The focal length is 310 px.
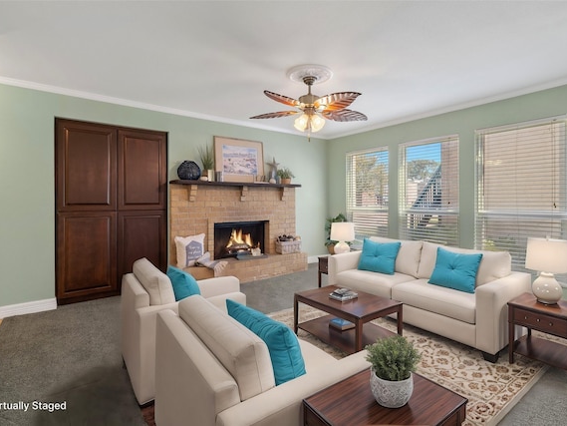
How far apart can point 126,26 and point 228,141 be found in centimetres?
285

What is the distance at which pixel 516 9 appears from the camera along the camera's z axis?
87.9 inches

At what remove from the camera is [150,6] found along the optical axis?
230 centimetres

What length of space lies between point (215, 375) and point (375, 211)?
16.6 ft

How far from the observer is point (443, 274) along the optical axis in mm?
3155

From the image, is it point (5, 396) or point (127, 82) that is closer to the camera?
point (5, 396)

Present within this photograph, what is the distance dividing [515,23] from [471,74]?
100cm

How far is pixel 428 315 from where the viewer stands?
2939 millimetres

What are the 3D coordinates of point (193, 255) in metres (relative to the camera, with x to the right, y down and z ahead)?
(-1.36, 0.65, 4.85)

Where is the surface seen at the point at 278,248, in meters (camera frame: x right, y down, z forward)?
(-0.08, 0.66, 5.76)

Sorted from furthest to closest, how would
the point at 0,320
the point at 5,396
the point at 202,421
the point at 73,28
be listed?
the point at 0,320 > the point at 73,28 > the point at 5,396 > the point at 202,421

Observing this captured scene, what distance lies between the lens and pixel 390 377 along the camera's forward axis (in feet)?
3.83

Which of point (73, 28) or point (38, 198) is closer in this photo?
point (73, 28)

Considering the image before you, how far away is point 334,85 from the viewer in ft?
12.1

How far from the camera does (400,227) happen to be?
532 centimetres

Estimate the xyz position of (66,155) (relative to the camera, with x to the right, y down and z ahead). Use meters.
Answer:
(-2.74, -0.73, 4.06)

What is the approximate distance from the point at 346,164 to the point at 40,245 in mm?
5079

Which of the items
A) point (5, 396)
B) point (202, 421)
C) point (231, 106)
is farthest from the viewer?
point (231, 106)

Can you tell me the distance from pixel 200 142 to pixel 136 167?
107cm

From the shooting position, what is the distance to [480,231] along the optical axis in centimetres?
429

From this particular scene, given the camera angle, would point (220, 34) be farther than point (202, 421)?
Yes

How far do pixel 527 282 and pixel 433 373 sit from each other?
4.75 ft

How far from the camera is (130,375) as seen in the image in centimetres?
227
